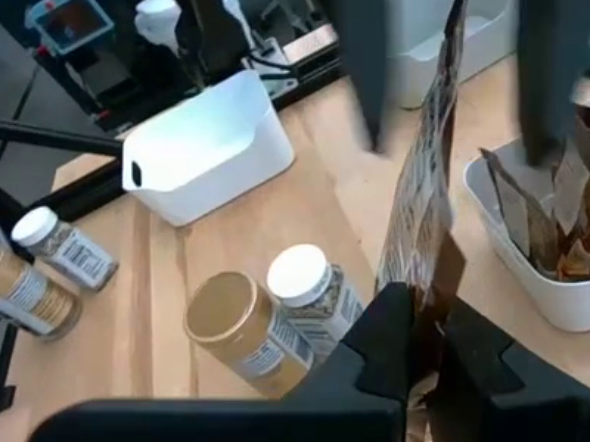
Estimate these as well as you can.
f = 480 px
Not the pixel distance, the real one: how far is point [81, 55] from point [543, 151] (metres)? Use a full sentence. Taking depth into account, point [81, 55] and point [543, 151] are 3.0 metres apart.
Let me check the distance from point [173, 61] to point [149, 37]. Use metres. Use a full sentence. The distance from point [173, 61] to point [149, 37] is 0.4 metres.
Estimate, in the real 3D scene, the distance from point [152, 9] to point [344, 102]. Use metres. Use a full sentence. The straight-line distance between point [152, 9] and point [344, 102] is 2.0 metres.
